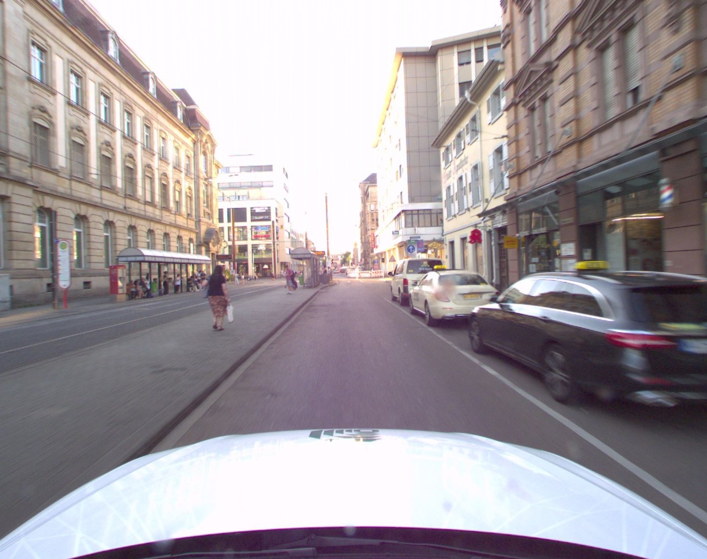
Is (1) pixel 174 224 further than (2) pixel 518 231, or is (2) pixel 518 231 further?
(1) pixel 174 224

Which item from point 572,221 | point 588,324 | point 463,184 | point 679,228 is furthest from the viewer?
point 463,184

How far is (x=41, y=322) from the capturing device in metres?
14.0

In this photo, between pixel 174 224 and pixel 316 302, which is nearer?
pixel 316 302

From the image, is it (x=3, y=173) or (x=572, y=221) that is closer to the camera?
(x=572, y=221)

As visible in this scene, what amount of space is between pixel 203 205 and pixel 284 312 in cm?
4049

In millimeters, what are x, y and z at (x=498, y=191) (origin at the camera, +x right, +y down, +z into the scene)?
(6723, -4071, 20077)

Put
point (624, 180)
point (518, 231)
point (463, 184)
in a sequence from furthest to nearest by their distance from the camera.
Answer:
1. point (463, 184)
2. point (518, 231)
3. point (624, 180)

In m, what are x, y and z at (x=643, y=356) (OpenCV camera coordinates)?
(2.68, 0.70, 4.08)

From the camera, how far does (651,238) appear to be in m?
11.1

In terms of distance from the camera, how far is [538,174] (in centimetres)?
1580

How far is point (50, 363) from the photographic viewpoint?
21.2 feet

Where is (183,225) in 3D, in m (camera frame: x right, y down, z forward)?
(-18.08, -5.73, 44.51)

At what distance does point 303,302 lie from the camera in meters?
18.2

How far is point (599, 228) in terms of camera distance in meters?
12.7

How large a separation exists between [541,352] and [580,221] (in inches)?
354

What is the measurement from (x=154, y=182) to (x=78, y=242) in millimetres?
11920

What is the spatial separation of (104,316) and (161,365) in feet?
37.0

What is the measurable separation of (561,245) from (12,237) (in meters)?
24.3

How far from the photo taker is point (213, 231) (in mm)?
50869

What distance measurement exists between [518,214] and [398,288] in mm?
5620

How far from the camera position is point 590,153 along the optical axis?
12.5 metres

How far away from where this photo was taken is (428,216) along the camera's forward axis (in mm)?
44957
